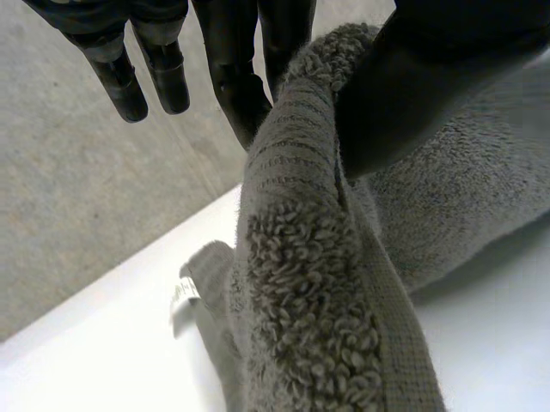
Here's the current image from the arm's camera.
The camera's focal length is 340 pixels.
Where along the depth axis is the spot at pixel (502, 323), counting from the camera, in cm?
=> Approximately 17.7 centimeters.
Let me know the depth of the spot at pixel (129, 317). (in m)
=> Roughly 0.411 meters.
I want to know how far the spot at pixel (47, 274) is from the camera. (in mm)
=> 585 millimeters.
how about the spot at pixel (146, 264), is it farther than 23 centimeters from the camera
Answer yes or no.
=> yes
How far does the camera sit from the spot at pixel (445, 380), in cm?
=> Looks like 16.4 centimeters.
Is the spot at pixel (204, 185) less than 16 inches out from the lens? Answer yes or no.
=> no
